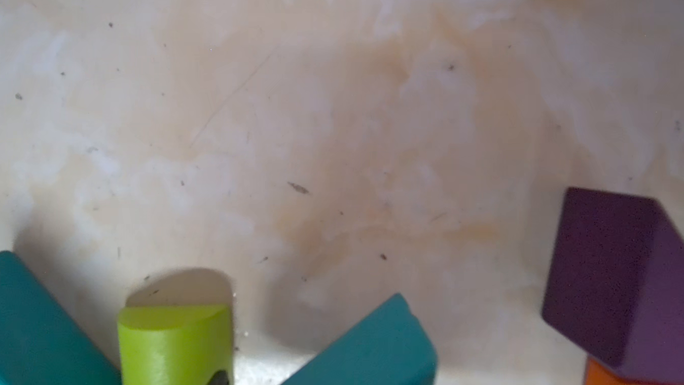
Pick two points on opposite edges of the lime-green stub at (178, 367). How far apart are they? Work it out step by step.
Actual size ~ 3.3 cm
Edges: (122, 370), (231, 365)
Size in pixels = sqrt((231 - 122)**2 + (370 - 365)**2) = 109 px
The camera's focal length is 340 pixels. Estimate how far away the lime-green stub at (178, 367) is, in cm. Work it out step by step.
Depth = focal length * actual size / size in pixels = 340 * 3.3 / 109 = 10.3 cm
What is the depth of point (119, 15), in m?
0.11
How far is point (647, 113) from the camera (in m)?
0.11
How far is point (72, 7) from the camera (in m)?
0.11
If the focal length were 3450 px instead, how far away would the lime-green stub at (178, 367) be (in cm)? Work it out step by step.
Depth = focal length * actual size / size in pixels = 3450 * 3.3 / 109 = 104.4 cm
